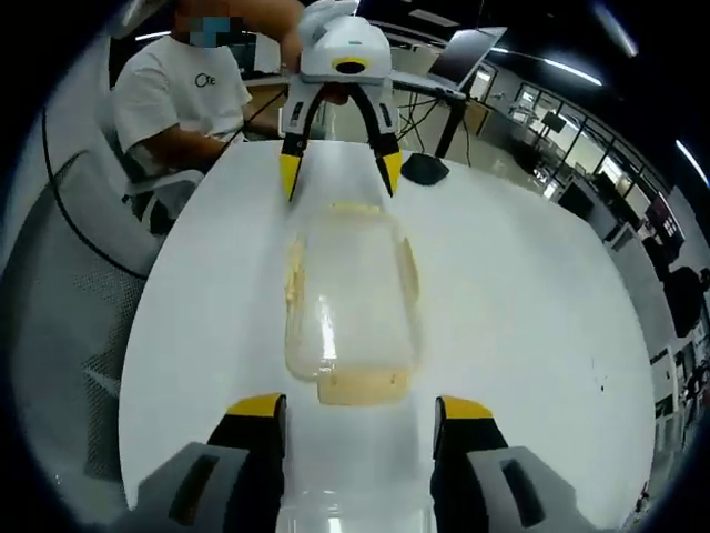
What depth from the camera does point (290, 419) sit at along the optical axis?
0.138 m

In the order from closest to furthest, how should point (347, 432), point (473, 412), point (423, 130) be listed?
1. point (473, 412)
2. point (347, 432)
3. point (423, 130)

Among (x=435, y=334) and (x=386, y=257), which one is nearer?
(x=435, y=334)

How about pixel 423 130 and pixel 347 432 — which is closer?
pixel 347 432

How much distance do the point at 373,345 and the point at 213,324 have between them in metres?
0.133

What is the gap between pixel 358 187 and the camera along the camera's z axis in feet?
0.992

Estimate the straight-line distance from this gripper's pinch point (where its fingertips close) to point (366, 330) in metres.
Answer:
0.061

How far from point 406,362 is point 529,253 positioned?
0.289 metres

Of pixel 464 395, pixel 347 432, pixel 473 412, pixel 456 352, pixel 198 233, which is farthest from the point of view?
pixel 198 233

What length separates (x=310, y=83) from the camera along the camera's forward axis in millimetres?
164

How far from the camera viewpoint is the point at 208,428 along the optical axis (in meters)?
0.119

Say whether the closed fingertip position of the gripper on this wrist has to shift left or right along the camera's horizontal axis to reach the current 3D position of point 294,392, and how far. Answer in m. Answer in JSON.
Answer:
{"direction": "left", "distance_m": 0.055}

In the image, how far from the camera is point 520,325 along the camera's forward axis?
0.705 ft

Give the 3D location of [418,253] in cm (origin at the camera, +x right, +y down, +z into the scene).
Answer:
(6.8, -3.0, 24.7)

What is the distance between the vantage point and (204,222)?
226 millimetres

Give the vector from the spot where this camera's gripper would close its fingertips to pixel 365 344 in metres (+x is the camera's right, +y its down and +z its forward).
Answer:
(-0.004, -0.005, 0.052)

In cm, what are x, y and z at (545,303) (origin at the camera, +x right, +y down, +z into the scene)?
(26.0, 3.1, 24.3)

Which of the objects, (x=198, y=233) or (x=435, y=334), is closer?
(x=435, y=334)

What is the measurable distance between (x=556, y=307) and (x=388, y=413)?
0.944ft

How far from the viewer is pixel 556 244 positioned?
34.5cm

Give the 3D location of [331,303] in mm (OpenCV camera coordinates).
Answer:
(-21, 19, 196)

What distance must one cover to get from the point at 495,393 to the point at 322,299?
0.181m

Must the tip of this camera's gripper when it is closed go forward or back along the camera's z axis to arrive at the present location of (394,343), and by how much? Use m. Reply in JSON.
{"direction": "forward", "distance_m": 0.057}

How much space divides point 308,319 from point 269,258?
0.075m

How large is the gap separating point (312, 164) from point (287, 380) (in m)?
0.300

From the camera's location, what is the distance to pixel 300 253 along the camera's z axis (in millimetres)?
220

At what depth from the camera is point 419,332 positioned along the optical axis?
193mm
